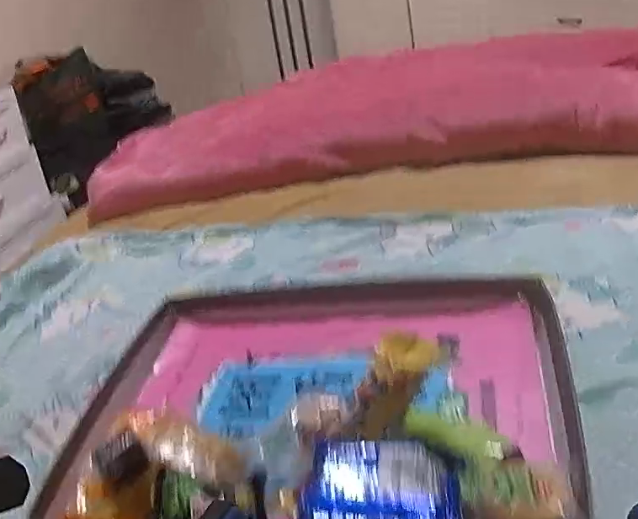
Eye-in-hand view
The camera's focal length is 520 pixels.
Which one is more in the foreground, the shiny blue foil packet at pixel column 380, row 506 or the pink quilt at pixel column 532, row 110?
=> The shiny blue foil packet
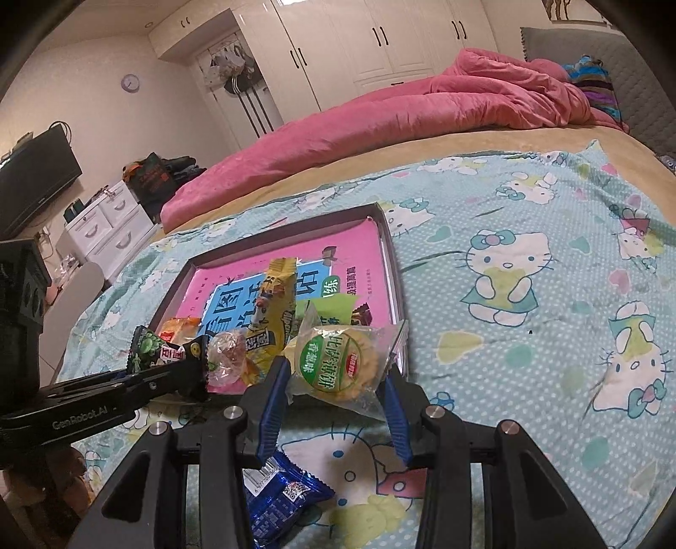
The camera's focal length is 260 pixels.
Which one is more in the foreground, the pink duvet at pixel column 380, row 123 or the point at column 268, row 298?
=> The point at column 268, row 298
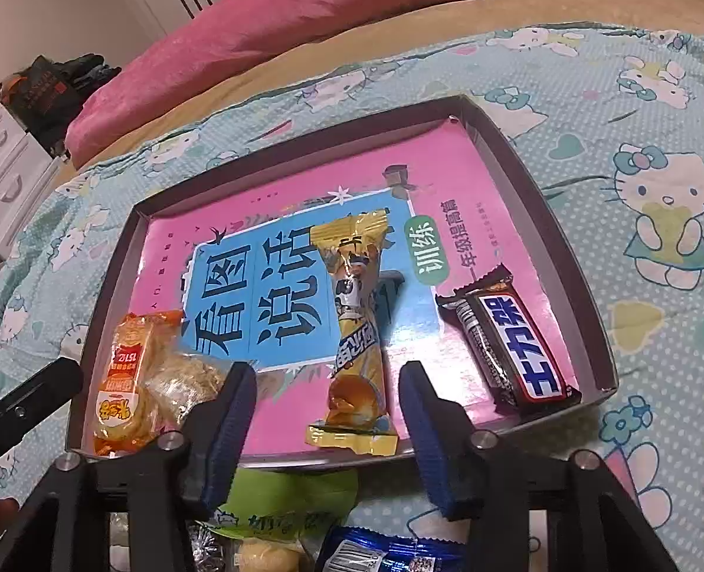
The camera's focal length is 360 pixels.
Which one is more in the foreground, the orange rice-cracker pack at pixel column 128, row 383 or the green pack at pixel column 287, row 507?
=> The green pack
